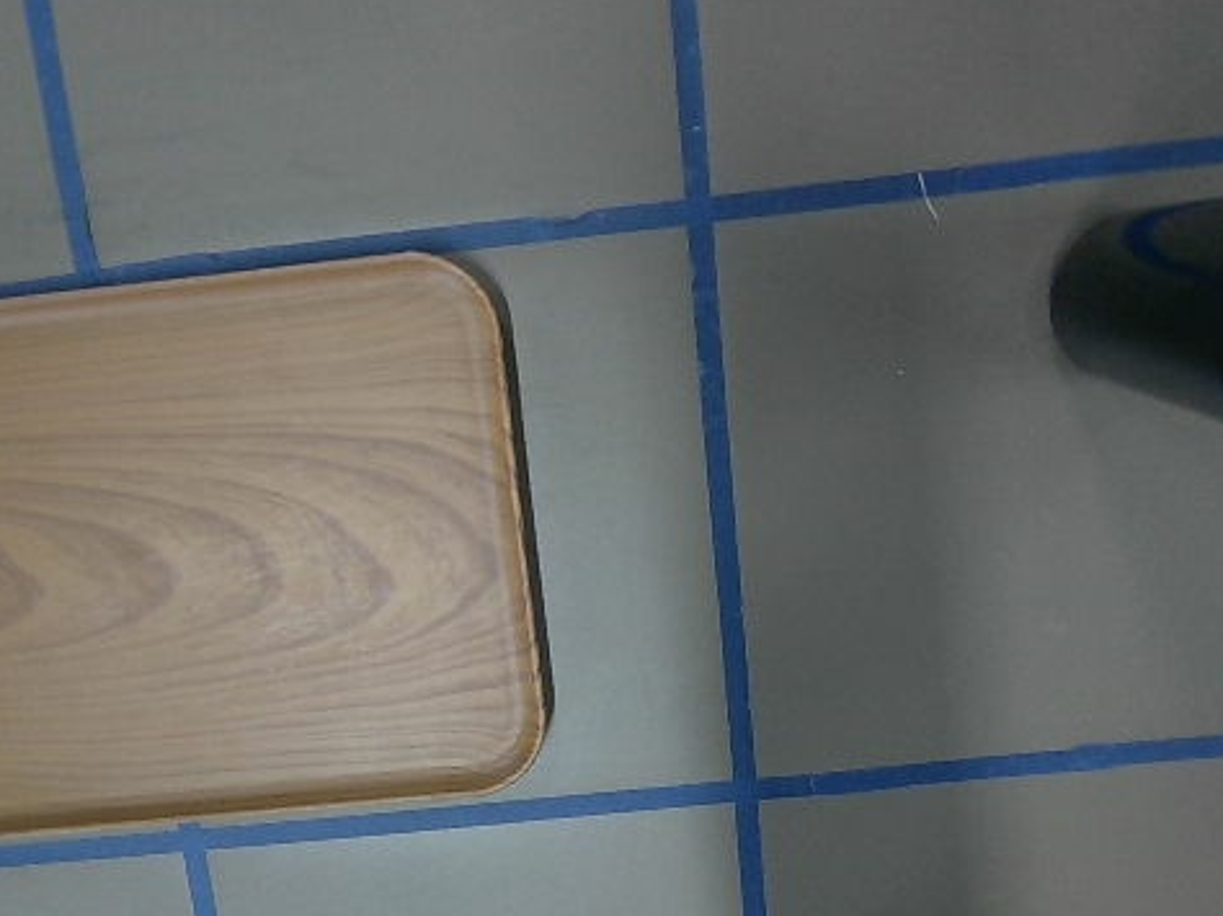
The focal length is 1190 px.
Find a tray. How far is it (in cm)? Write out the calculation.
Location: (161, 550)
Opposite edges: (115, 290), (174, 813)
Span in the image = sqrt((174 - 115)^2 + (813 - 290)^2) = 526 px
Actual span ≈ 22.1 cm
Distance from the camera = focal length * actual span / span in the image = 1190 * 22.1 / 526 = 50.0 cm
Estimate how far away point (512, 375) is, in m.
0.47
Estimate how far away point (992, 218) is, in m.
0.46
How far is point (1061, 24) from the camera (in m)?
0.44
